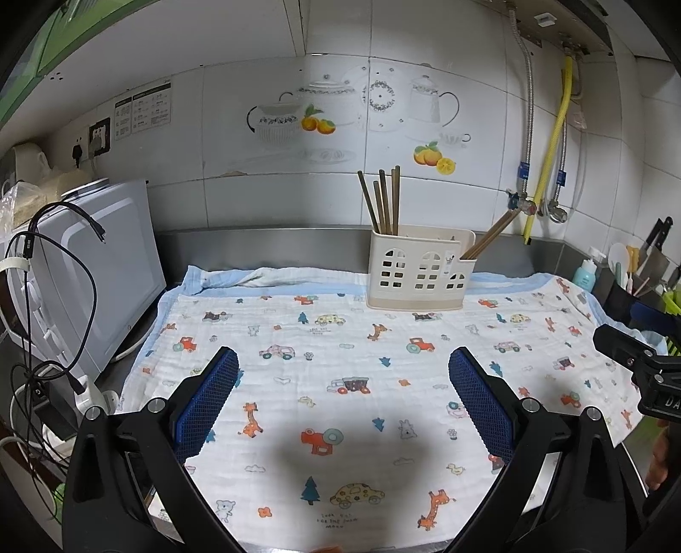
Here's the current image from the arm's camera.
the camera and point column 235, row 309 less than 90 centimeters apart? Yes
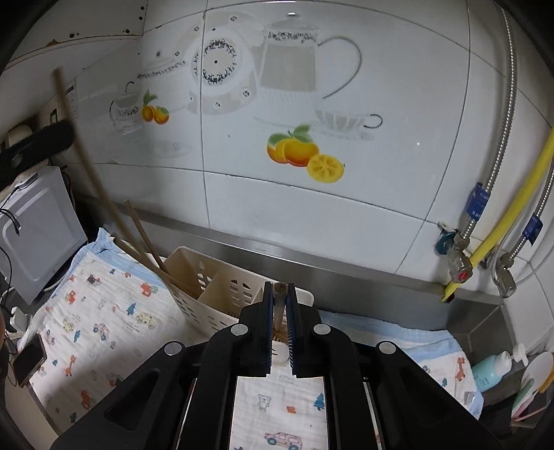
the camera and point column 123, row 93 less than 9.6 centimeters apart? No
